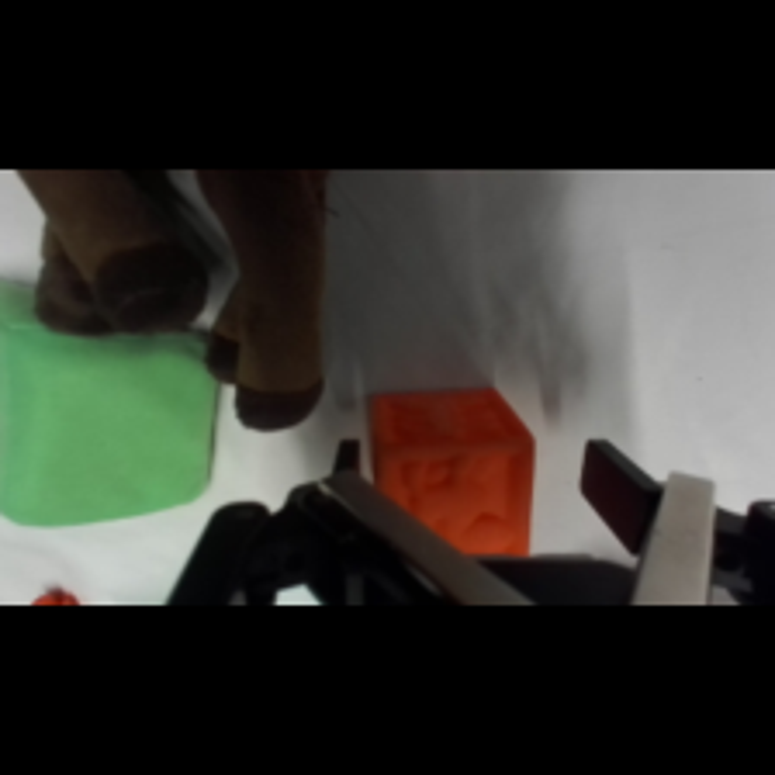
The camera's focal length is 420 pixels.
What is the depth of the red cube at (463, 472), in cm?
14.0
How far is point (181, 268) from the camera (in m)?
0.114
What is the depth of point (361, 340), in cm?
17.4
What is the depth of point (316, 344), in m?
0.130
